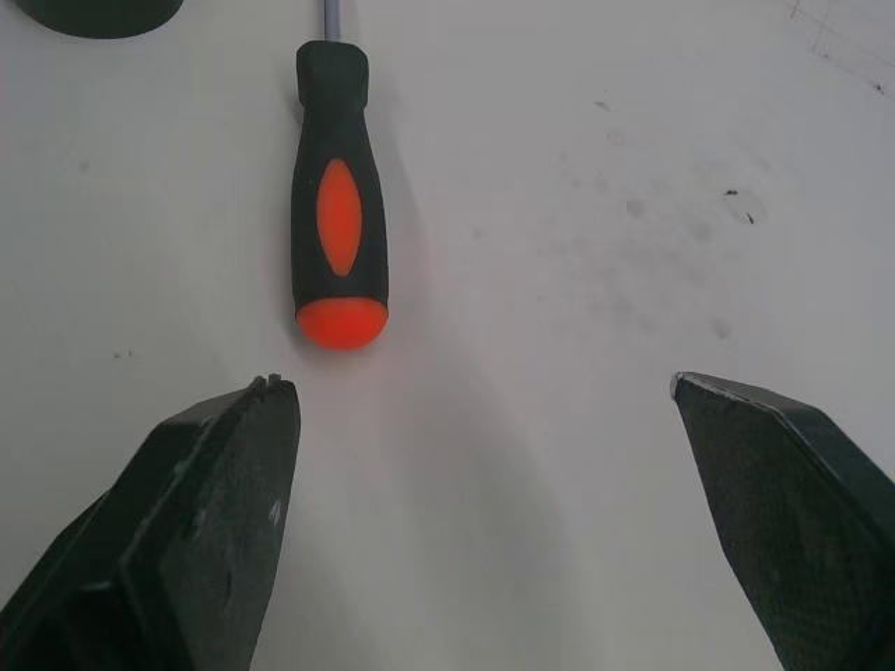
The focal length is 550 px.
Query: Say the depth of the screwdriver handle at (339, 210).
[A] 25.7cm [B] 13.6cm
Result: B
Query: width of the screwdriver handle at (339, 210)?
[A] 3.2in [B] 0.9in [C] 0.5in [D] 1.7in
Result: B
